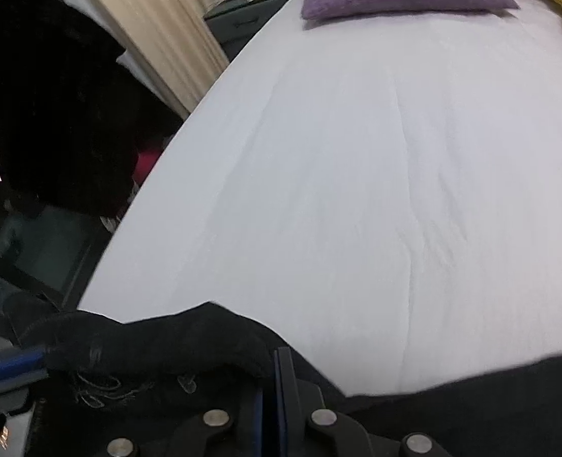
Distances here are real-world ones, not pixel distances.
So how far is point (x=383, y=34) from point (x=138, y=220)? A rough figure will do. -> It comes to 16 inches.
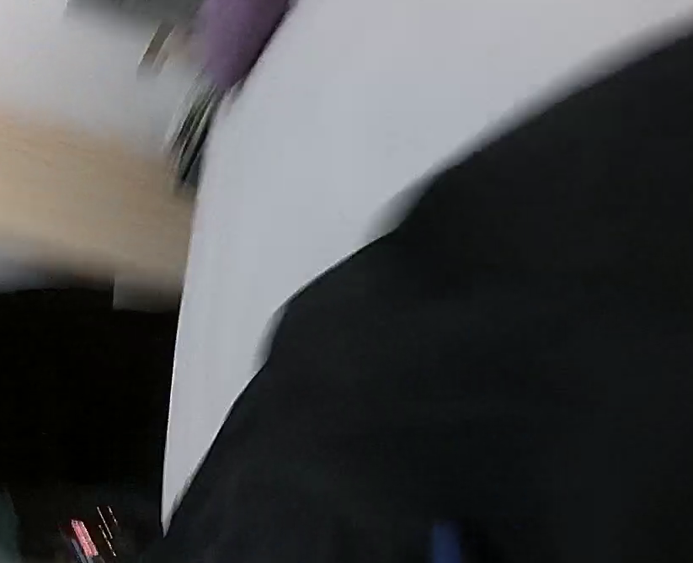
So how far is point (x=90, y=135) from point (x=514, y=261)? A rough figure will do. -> It comes to 82 inches.
